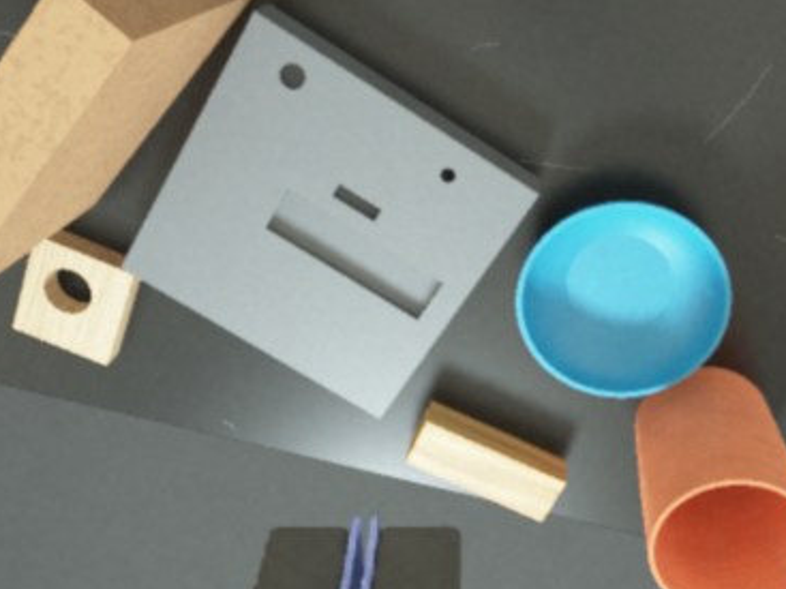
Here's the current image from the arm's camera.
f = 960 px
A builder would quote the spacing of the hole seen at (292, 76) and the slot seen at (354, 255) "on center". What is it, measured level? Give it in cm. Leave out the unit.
9.6
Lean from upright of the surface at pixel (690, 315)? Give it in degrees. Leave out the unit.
53
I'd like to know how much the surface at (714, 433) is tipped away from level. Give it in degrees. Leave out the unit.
89
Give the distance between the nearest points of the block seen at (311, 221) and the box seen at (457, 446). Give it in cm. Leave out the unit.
2.3
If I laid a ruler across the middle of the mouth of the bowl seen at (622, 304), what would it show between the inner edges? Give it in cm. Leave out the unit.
10.4
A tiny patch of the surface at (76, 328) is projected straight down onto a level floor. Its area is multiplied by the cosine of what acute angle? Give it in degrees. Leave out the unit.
0
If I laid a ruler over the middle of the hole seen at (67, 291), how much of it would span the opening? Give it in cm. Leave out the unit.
2.8
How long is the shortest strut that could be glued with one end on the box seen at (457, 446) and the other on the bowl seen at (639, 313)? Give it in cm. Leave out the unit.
6.1
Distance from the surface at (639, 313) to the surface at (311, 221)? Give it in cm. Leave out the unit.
18.3
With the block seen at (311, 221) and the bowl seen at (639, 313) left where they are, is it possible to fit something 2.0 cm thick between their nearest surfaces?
no
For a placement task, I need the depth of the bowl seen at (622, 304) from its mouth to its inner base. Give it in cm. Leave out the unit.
2.7
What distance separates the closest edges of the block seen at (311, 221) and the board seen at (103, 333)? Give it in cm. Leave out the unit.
0.6
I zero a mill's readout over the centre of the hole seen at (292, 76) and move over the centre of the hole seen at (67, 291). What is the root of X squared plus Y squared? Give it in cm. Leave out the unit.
18.6
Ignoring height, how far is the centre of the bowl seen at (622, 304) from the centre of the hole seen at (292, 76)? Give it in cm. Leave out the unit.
20.0
